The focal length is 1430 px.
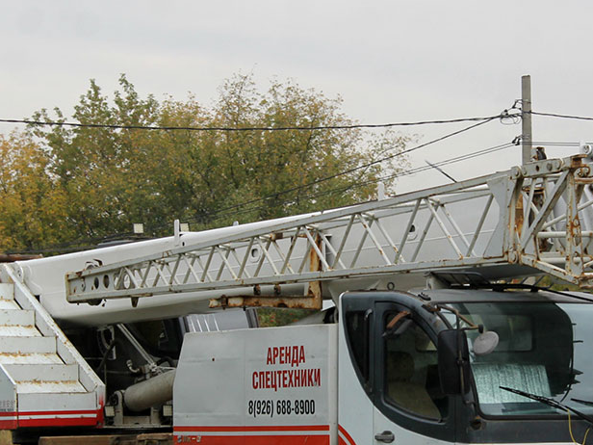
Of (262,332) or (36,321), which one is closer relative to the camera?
(262,332)

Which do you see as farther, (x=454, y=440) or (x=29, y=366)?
(x=29, y=366)

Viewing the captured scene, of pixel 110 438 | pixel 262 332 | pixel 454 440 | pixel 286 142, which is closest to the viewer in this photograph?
pixel 454 440

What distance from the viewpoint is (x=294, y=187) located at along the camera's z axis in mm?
50492

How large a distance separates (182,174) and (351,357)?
135 ft

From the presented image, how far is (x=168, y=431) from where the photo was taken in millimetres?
13127

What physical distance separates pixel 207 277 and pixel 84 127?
50.1 meters

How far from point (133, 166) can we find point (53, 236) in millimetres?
4568

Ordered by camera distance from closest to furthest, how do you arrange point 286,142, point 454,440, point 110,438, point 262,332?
point 454,440, point 262,332, point 110,438, point 286,142

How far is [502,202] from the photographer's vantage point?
9.52m

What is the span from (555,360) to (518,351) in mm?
275

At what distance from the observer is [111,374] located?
14.9 meters

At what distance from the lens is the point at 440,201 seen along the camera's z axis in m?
10.2

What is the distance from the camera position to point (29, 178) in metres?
61.7

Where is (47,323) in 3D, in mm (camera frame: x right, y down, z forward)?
(-2550, 1035, 14874)

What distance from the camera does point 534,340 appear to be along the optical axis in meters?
9.38

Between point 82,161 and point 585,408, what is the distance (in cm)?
5455

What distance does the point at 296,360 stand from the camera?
411 inches

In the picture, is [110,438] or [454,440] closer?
[454,440]

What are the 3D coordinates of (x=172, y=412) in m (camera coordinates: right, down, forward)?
(-1.07, 1.65, 12.47)

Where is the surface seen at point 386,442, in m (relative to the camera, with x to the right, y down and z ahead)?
(0.60, 1.47, 9.50)

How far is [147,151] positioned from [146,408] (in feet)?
143

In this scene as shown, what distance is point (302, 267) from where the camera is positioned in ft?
38.2
